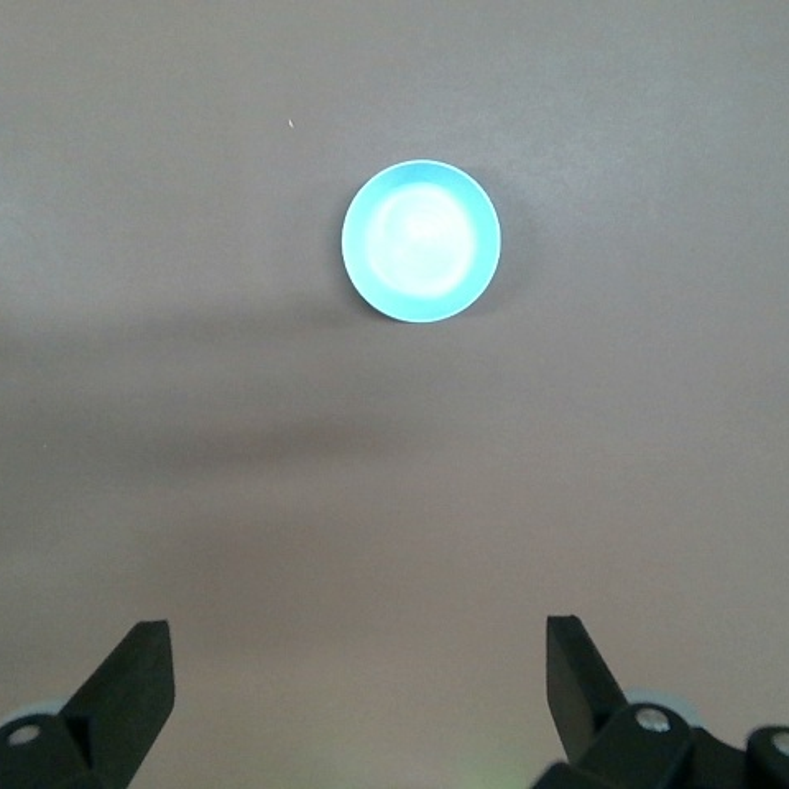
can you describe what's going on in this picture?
a round light blue dish sits by itself on a plain greyish-brown surface, with its middle looking very bright. two black gripper fingers poke in from the bottom corners, and they aren't holding anything.

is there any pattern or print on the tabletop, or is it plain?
plain, no printed pattern

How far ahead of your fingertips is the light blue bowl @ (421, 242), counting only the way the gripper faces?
36.9cm.

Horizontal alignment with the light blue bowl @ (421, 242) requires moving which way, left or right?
Right.

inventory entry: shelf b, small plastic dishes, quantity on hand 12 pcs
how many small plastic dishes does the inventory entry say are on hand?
12 pcs

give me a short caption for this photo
blue dish in front of an open black gripper

